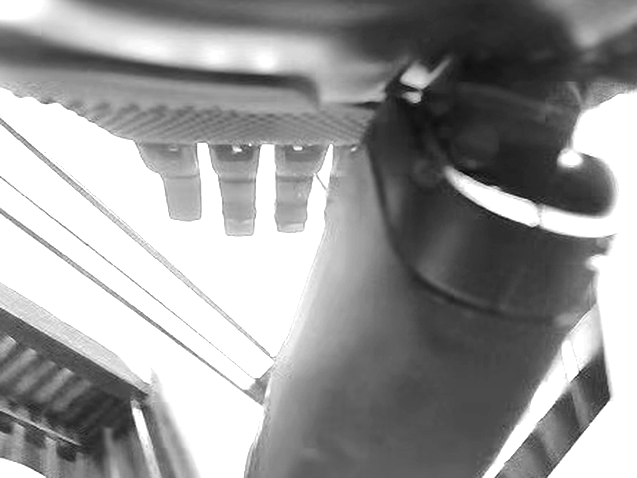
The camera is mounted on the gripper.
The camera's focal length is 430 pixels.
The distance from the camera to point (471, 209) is 51 mm.
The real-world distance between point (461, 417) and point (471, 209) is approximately 32 mm.
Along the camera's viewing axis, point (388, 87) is 59 mm out.
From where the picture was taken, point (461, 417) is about 63 mm away.
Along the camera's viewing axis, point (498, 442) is 66 mm out.
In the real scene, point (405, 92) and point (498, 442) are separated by 52 mm, point to point.
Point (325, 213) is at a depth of 65 mm.
